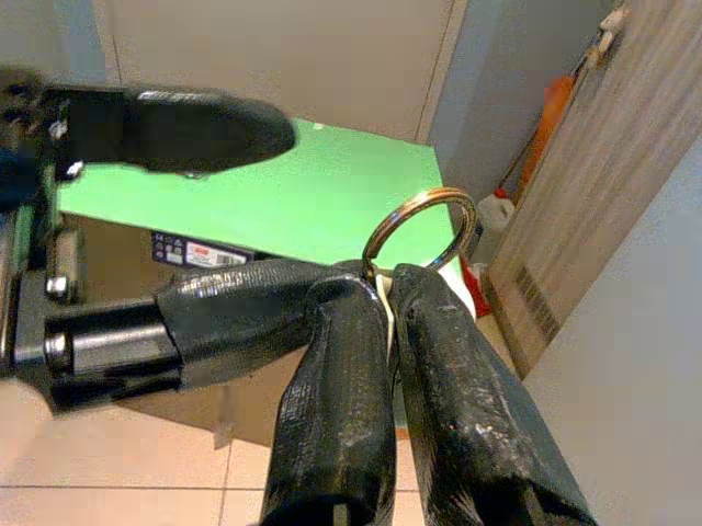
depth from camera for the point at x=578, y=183 Somewhere near 0.961 m.
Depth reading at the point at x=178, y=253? 0.573 m, roughly.
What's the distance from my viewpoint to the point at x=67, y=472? It's roughly 0.860 m from the lens.
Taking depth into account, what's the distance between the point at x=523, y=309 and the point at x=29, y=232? Straight line: 1.148 m.
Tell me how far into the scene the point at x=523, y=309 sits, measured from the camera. The point at x=523, y=309 sits about 1.122 m away.
